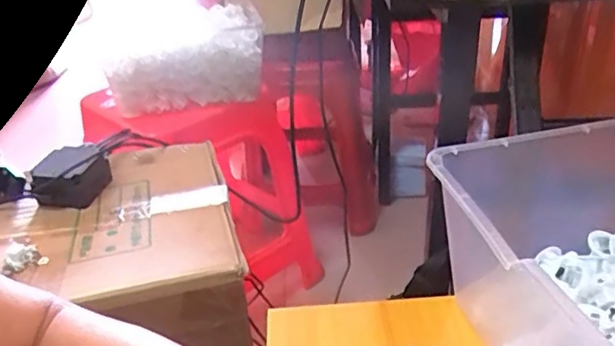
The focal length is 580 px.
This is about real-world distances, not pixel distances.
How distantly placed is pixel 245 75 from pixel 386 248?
676mm

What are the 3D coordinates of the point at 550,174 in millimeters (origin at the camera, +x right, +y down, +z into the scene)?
(264, 2, 626)

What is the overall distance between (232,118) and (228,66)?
0.566 feet

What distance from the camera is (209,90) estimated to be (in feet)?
3.28

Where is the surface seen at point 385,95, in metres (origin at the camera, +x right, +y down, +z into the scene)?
(0.190, -0.190, 1.410)

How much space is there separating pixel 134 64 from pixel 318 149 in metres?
0.69

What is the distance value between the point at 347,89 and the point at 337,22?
0.24 metres

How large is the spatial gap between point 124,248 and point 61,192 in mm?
134

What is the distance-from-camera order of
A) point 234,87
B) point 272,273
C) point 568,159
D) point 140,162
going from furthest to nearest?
point 272,273
point 234,87
point 140,162
point 568,159

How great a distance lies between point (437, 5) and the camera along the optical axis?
51.6 cm

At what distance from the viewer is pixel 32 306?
31.1cm

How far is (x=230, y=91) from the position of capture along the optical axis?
0.99 metres

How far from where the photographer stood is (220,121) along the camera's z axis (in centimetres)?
113.4

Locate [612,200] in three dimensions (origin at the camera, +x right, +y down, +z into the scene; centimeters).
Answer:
(31.6, 2.9, 59.7)

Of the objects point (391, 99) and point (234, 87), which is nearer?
point (234, 87)

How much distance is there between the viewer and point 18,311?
302mm

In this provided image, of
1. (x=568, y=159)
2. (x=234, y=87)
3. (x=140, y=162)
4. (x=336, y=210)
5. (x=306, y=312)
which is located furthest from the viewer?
(x=336, y=210)

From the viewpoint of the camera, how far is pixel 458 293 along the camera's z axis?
1.739ft

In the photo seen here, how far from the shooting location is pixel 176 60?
946mm

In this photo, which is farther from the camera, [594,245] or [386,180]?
[386,180]

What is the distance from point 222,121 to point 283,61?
0.22 meters

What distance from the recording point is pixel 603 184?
598mm

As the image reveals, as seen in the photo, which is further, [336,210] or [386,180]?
[386,180]
